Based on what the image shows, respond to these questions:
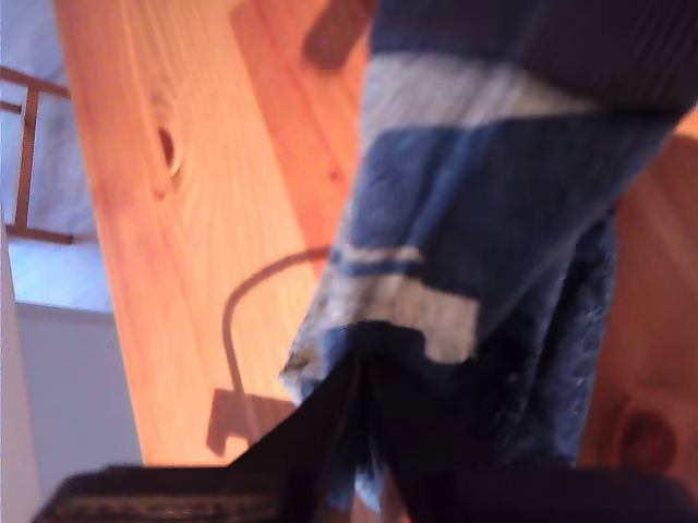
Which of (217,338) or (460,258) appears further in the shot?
(217,338)

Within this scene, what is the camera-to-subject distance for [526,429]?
113 mm

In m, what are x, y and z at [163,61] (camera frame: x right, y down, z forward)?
(-0.076, -0.079, 0.198)

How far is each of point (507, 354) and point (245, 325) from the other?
8.9 centimetres

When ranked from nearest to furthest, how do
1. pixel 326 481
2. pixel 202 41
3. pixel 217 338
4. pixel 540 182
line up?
pixel 326 481 < pixel 540 182 < pixel 217 338 < pixel 202 41

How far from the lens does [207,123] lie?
0.183 metres

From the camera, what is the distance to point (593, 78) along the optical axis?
0.091 m

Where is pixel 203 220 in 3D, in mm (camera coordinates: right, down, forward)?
(-55, -15, 178)

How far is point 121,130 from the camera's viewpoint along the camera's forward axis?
20.3 cm

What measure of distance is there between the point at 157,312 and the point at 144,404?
0.110 ft

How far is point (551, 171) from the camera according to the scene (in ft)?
0.321

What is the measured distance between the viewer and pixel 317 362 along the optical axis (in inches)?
5.29

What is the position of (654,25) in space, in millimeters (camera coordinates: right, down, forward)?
(51, -40, 85)

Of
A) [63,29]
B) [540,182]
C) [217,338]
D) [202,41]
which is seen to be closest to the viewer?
[540,182]

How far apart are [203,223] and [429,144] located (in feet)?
0.323

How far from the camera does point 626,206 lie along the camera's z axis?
0.120 meters

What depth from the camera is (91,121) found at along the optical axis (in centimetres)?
21.3

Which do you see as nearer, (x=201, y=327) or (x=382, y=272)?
(x=382, y=272)

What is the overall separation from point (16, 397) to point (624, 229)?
0.804ft

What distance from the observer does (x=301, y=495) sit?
61 millimetres

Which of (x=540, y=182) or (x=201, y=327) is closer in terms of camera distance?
(x=540, y=182)

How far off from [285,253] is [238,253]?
1.9 cm

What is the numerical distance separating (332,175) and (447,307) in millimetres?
65
